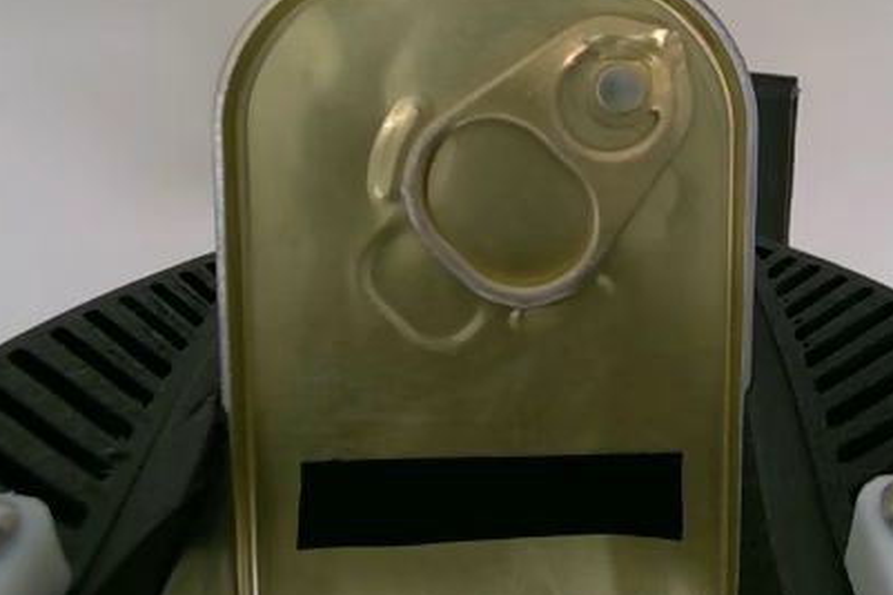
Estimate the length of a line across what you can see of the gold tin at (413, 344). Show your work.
Actual size ~ 5.5 cm
Endpoints: (226, 344), (744, 344)
Apparent size = 744 - 226 = 518 px
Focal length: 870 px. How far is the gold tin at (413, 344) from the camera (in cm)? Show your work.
Distance = focal length * actual size / apparent size = 870 * 5.5 / 518 = 9.2 cm
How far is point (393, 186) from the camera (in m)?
0.090
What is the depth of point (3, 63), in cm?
20.8
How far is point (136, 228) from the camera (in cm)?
21.7
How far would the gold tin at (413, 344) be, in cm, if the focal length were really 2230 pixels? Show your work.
Distance = focal length * actual size / apparent size = 2230 * 5.5 / 518 = 23.7 cm
